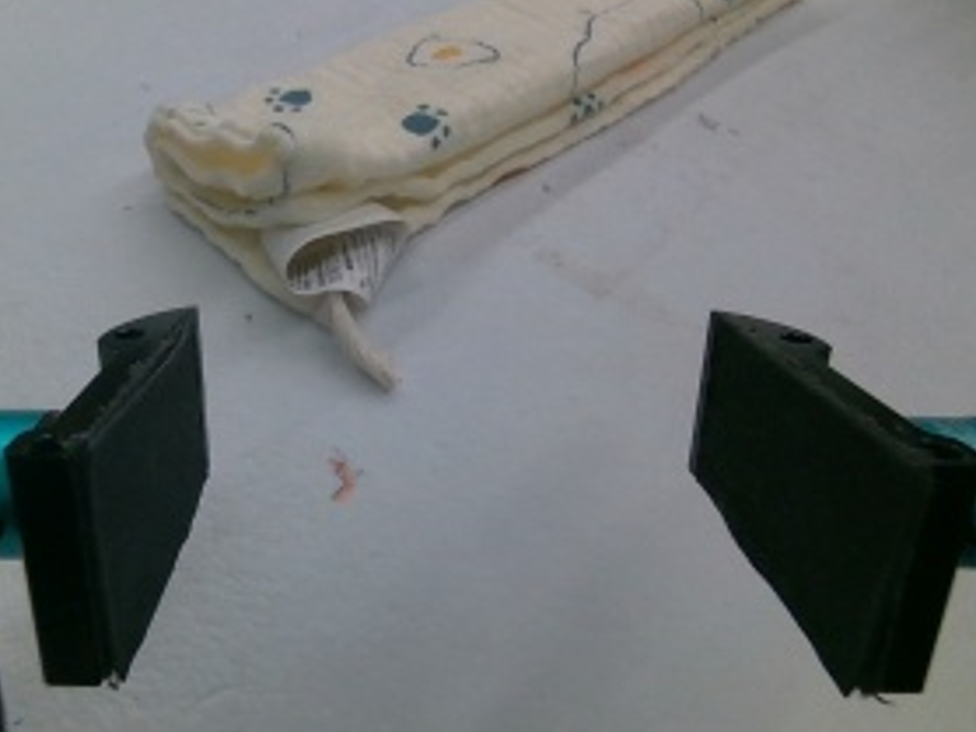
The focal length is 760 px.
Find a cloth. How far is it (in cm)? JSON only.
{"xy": [355, 145], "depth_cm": 19.5}
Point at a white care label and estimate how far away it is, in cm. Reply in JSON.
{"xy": [334, 257], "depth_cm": 19.7}
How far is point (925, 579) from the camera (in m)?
0.07
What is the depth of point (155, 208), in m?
0.23
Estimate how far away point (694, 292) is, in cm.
21.6
